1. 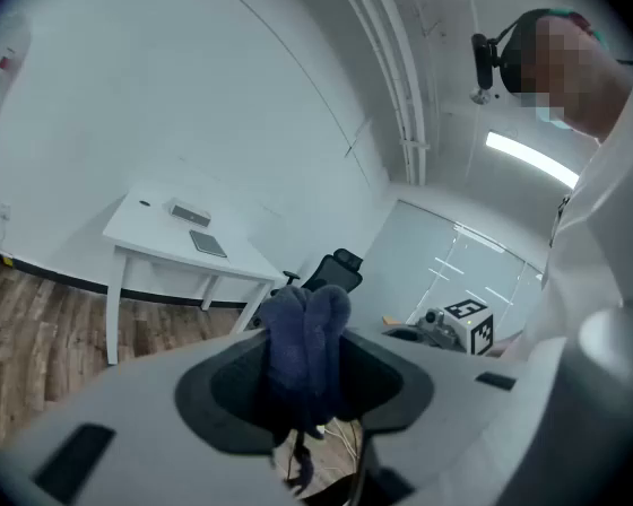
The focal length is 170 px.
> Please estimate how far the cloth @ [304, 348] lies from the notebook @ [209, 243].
782mm
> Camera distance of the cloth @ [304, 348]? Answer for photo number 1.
98mm
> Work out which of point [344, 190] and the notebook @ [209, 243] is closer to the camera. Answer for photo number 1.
the notebook @ [209, 243]
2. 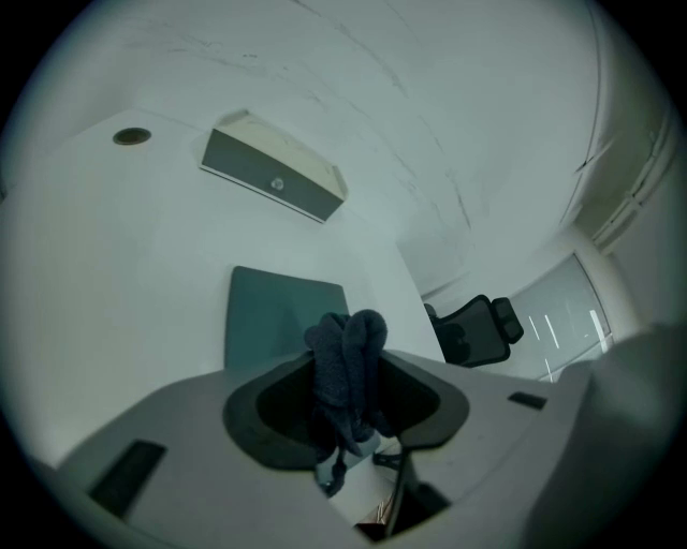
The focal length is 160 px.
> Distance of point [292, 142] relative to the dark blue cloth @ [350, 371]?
347mm
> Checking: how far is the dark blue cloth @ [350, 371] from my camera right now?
82mm
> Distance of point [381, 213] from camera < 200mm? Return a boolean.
false
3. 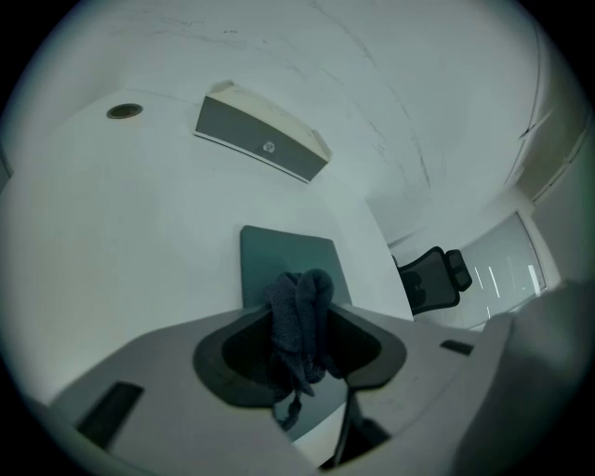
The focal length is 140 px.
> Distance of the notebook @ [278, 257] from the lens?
137mm
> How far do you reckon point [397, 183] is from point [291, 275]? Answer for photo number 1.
2017mm
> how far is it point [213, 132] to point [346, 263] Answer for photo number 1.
1474mm
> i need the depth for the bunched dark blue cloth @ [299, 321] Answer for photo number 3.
95mm
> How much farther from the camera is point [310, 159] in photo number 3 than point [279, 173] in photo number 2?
34mm
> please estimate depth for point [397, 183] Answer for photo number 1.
2289mm
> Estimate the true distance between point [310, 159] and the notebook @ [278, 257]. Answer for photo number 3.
188mm
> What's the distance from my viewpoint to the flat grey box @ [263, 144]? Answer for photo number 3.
189mm
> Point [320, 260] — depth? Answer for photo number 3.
174mm
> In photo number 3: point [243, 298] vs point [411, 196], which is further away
point [411, 196]
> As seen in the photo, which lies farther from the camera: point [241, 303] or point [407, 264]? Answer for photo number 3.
point [407, 264]
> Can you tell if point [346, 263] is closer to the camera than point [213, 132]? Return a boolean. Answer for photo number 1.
false
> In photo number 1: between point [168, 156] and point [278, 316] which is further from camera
point [168, 156]
